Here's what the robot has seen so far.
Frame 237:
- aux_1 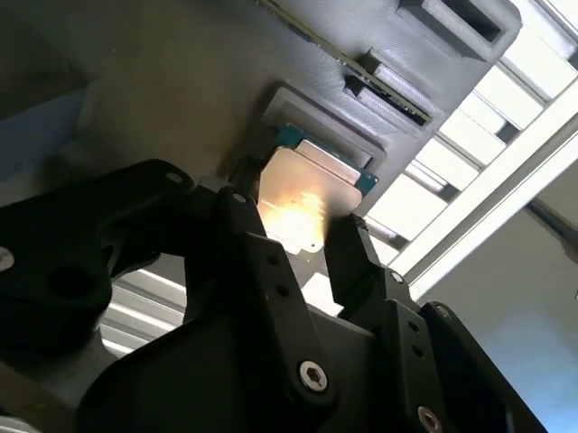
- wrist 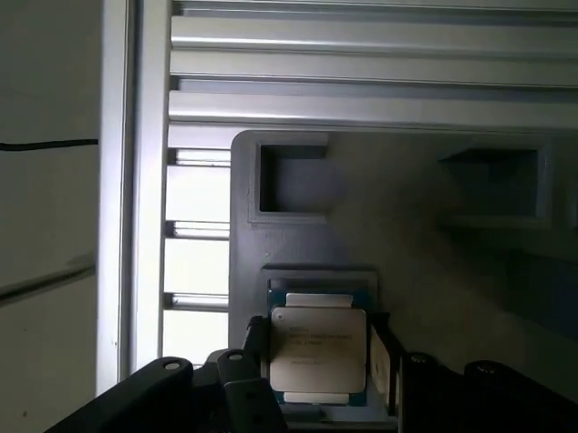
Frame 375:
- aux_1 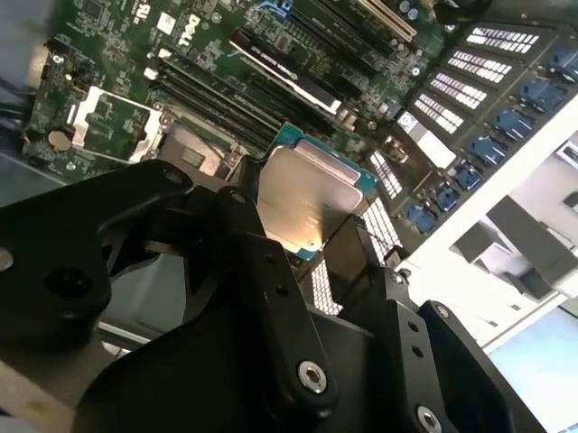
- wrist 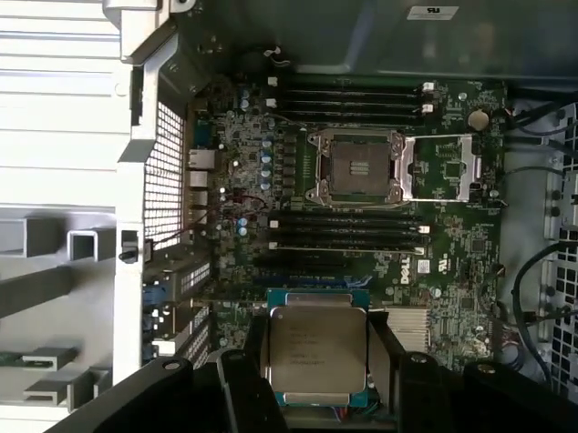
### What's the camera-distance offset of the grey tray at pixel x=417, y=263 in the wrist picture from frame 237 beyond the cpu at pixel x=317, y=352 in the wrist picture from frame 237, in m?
0.032 meters.

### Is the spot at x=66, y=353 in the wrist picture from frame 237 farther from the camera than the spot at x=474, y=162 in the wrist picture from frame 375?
Yes.

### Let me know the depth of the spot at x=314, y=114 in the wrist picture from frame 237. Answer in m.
0.193 meters.

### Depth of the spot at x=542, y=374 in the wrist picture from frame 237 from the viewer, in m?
0.188 meters.

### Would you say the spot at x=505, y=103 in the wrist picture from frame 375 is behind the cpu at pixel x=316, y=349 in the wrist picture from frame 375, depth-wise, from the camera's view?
Yes.

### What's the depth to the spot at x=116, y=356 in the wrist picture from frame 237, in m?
0.197 meters.

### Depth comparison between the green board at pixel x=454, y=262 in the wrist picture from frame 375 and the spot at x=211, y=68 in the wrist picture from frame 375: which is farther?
The green board at pixel x=454, y=262 in the wrist picture from frame 375.

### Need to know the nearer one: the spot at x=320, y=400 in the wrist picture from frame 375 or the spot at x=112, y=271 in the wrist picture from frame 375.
The spot at x=320, y=400 in the wrist picture from frame 375.

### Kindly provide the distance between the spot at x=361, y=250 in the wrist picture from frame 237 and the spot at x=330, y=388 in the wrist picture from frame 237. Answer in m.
0.069 meters.

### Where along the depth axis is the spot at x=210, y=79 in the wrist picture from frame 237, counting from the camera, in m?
0.195 meters.

